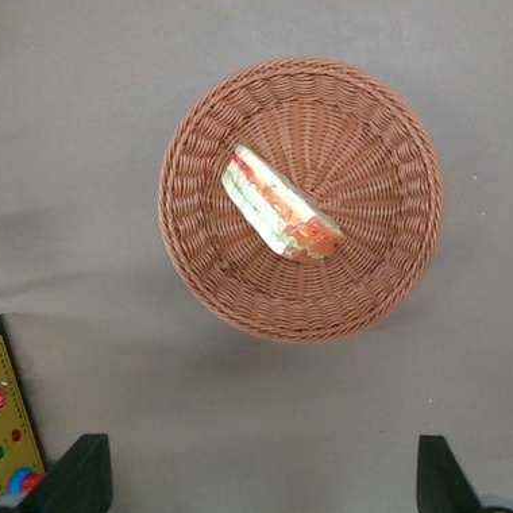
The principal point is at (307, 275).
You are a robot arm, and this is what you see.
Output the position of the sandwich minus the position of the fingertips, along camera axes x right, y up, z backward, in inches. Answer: [-0.5, 4.7, -12.8]
